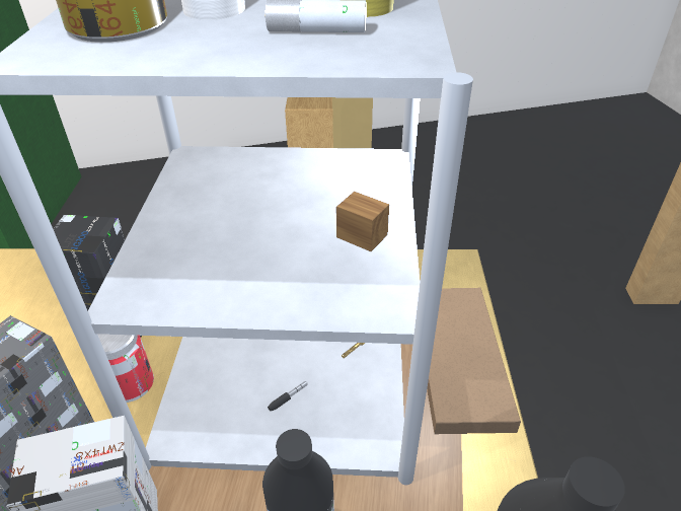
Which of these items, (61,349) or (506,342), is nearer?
(61,349)

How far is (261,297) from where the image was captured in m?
0.537

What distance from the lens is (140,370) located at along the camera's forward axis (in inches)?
28.32

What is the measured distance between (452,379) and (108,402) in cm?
41.0

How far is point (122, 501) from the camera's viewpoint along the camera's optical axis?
0.528 metres

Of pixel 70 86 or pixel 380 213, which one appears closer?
pixel 70 86

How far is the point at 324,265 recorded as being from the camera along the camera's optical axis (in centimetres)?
57.1

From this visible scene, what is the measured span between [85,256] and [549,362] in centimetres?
159.2

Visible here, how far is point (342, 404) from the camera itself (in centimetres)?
72.2

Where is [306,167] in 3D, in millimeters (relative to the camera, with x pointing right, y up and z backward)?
(-42, 109, -710)

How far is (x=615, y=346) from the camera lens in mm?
1932

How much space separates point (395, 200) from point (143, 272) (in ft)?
0.936

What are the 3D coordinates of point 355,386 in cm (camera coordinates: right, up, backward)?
(1.9, -17.0, -74.2)

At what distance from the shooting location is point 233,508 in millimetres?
634

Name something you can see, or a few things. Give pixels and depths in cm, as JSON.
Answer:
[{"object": "box", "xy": [468, 370], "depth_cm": 74.6}, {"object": "battery", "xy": [316, 15], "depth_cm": 39.7}, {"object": "block", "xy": [362, 221], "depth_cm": 56.8}, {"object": "plug", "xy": [285, 397], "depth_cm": 71.8}]

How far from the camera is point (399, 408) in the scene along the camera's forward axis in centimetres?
71.7

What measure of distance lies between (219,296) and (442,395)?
329 mm
